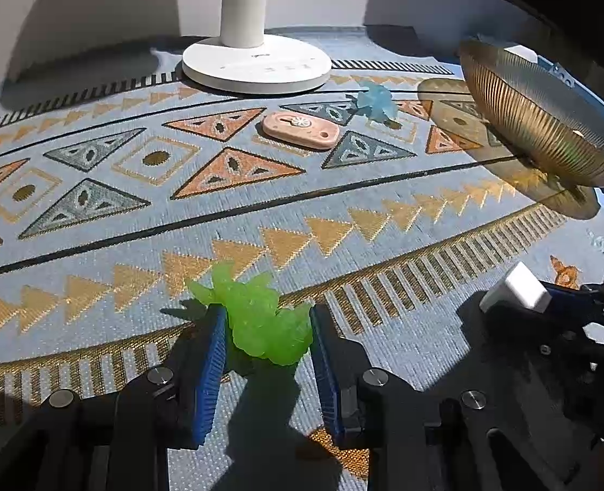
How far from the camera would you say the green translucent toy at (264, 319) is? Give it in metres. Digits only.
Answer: 0.118
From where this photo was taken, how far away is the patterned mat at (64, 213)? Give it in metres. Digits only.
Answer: 0.160
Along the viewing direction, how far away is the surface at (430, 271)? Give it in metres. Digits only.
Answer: 0.176
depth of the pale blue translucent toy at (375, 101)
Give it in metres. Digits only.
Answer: 0.265
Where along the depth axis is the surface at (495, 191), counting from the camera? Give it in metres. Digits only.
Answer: 0.240
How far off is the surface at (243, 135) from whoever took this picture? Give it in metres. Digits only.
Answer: 0.230
